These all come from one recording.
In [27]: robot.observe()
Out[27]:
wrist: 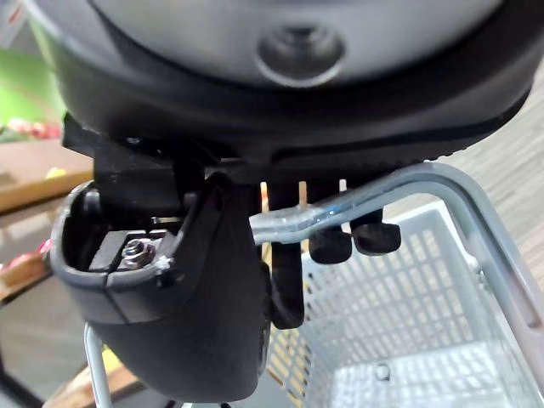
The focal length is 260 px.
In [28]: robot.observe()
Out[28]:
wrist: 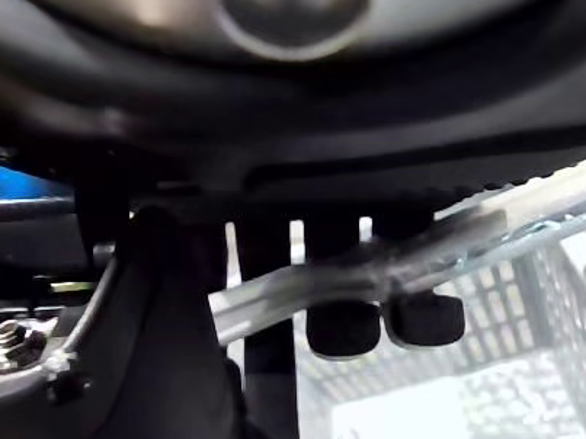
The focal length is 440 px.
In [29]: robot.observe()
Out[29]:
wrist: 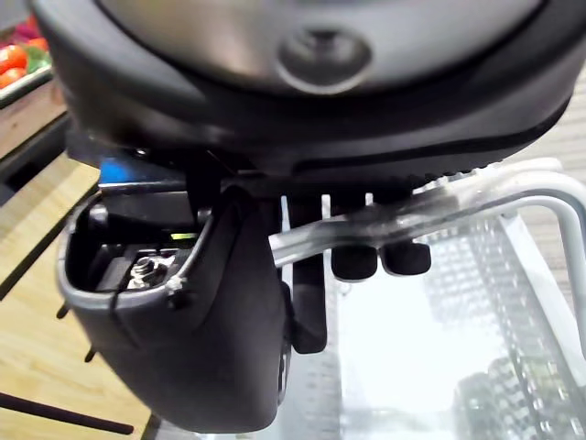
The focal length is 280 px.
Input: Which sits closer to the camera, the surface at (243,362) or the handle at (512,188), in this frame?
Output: The surface at (243,362).
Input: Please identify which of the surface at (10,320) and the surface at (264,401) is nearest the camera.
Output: The surface at (264,401).
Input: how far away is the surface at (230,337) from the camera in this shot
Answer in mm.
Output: Approx. 60 mm.
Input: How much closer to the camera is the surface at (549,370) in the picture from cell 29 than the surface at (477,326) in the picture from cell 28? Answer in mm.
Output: 160 mm.
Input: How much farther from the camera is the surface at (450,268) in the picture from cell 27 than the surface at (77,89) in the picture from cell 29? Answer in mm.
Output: 256 mm.
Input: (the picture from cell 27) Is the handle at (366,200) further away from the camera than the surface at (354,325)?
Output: No.
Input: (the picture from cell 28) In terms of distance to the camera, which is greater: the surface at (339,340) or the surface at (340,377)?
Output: The surface at (340,377).
